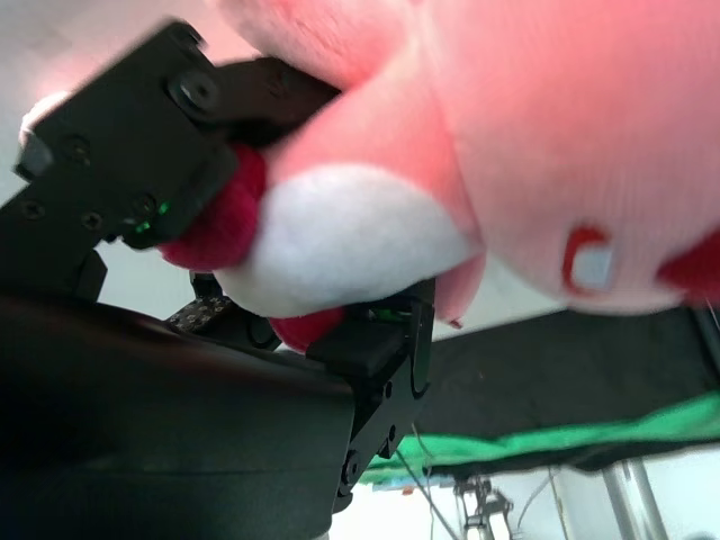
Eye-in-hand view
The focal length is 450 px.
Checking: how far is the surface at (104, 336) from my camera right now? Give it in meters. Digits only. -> 0.056
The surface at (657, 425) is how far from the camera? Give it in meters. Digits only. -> 0.560
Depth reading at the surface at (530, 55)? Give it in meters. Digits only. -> 0.069
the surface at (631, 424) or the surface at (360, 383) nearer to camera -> surface at (360, 383)
